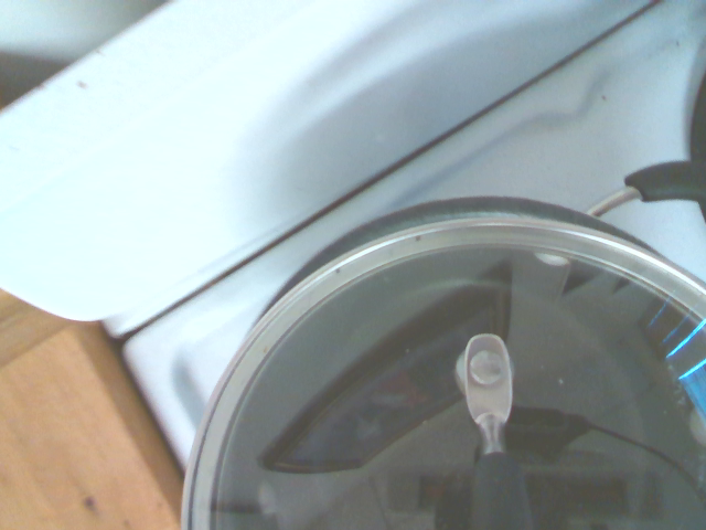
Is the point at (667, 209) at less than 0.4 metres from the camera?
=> yes
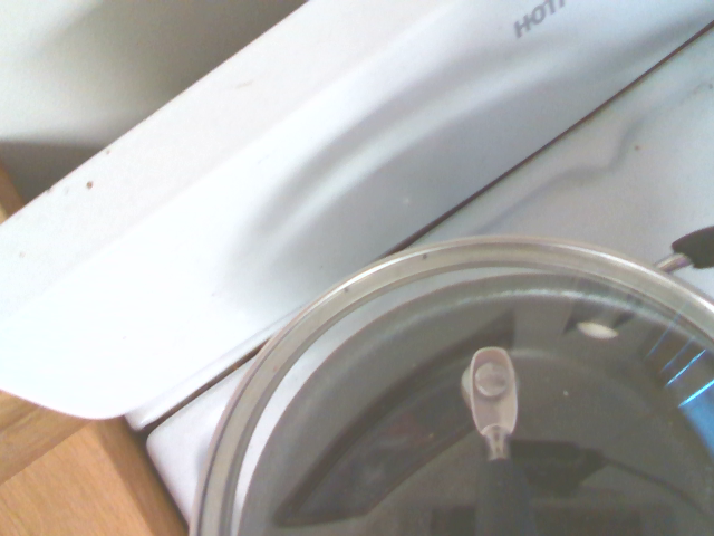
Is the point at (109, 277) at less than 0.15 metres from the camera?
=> no
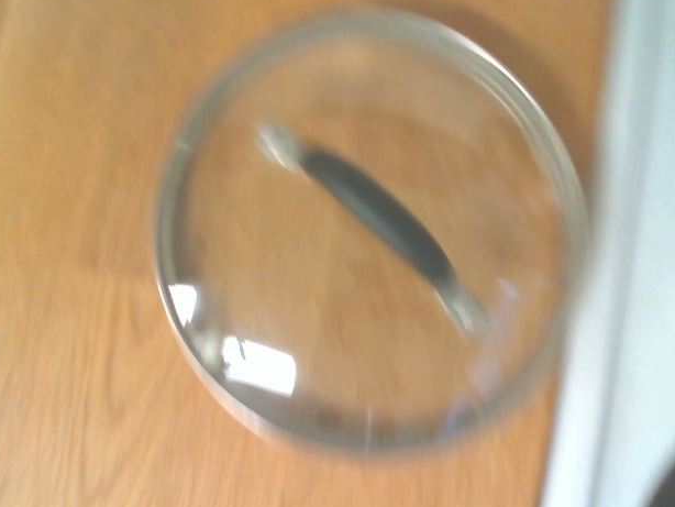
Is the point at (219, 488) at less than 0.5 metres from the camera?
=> yes
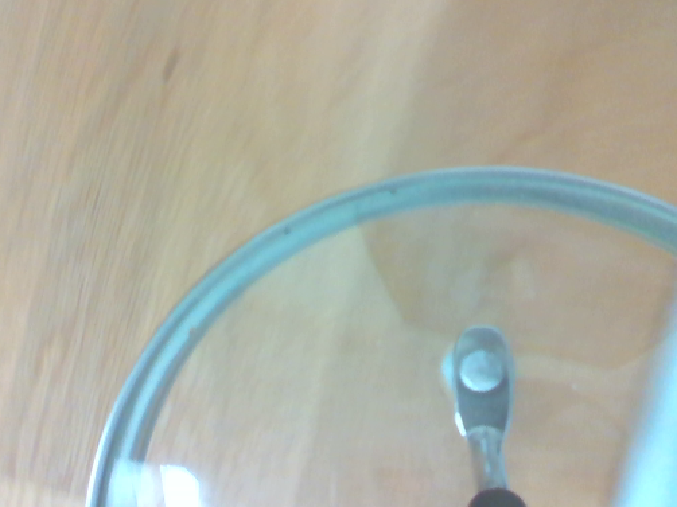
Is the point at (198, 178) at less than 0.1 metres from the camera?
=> no
